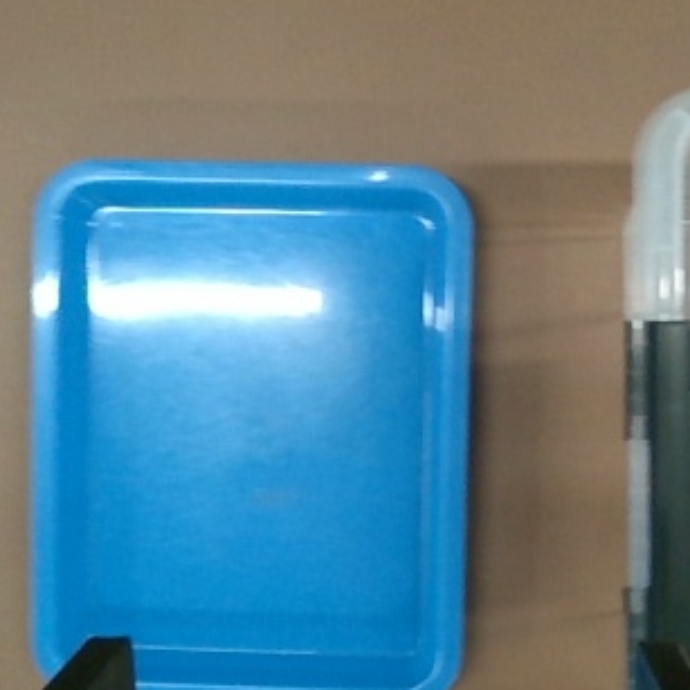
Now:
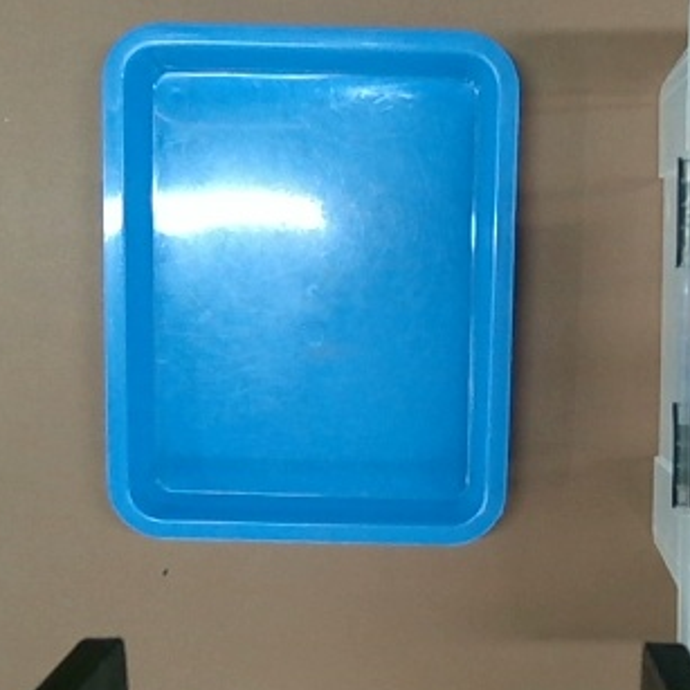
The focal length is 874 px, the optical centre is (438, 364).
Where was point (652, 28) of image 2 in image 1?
[615, 160]
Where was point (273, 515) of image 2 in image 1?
[210, 675]
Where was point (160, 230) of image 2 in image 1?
[97, 369]
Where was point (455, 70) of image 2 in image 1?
[405, 206]
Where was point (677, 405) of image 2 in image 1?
[629, 590]
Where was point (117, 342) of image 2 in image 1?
[46, 489]
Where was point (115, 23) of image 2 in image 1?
[55, 156]
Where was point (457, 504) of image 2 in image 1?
[409, 664]
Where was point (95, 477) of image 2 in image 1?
[23, 630]
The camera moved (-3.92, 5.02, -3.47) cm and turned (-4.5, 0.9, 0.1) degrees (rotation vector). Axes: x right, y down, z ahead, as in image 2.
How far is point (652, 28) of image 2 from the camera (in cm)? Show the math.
In image 1: (615, 160)
Lens distortion: small
With the camera's turn undone = (615, 160) rotated by (4.5, -0.9, -0.1) degrees = (604, 87)
Shift in y = 87 - 28 = 59 px
Pixels from centre = 87 - 364 = -277 px
Depth = (focal length * move down - pixels from centre * move ahead) / shift = (874 * 5.02 - (-277) * (-3.47)) / 59 = (4387.48 - 961.19) / 59 = 3426.29 / 59 = 58.1 cm
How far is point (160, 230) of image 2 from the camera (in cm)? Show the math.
In image 1: (97, 369)
Lens distortion: small
With the camera's turn undone = (97, 369) rotated by (4.5, -0.9, -0.1) degrees = (80, 301)
Shift in x = 80 - 160 = -80 px
Pixels from centre = 80 - 438 = -358 px
Depth = (focal length * move right - pixels from centre * move ahead) / shift = (874 * (-3.92) - (-358) * (-3.47)) / (-80) = (-3426.08 - 1242.26) / (-80) = -4668.34 / (-80) = 58.4 cm
